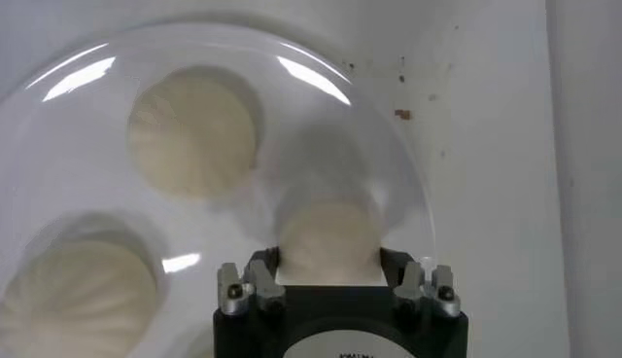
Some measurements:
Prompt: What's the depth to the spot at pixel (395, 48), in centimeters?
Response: 26.2 cm.

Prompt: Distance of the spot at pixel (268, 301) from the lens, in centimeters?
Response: 14.7 cm.

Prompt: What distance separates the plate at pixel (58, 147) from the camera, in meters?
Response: 0.206 m.

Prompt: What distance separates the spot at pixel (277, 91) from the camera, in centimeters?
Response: 23.5 cm.

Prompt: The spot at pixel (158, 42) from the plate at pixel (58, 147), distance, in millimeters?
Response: 94 mm.

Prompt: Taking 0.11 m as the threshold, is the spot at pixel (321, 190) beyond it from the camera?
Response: Yes.

